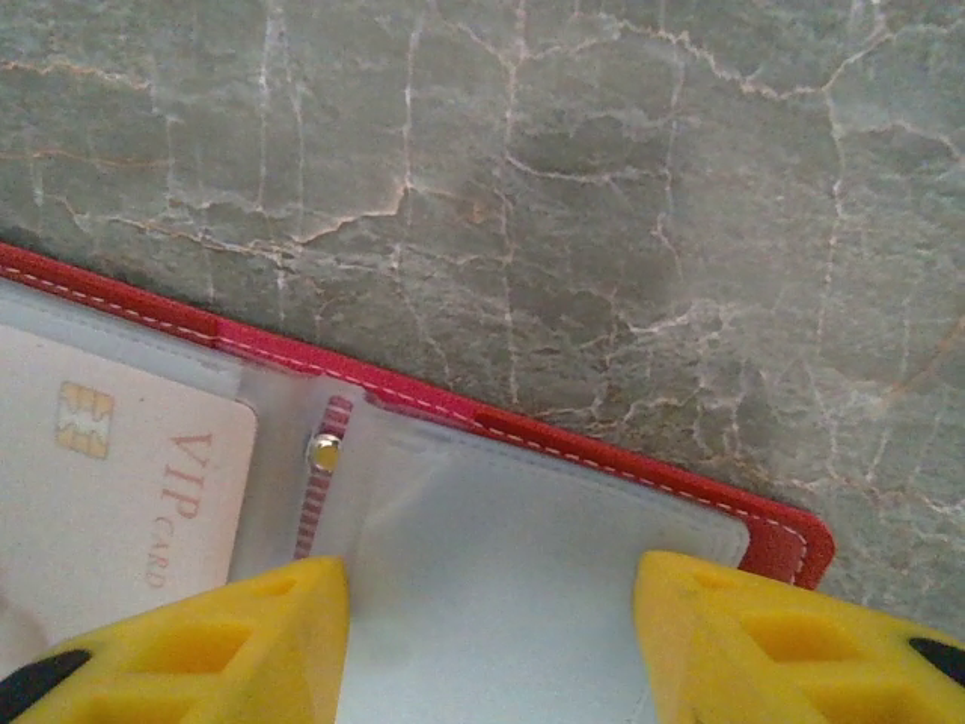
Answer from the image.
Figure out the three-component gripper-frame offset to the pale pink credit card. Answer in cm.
6.2 to the left; 1.3 up; 1.3 forward
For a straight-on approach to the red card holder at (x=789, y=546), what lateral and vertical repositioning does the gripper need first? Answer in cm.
4.7 to the right; 0.6 up
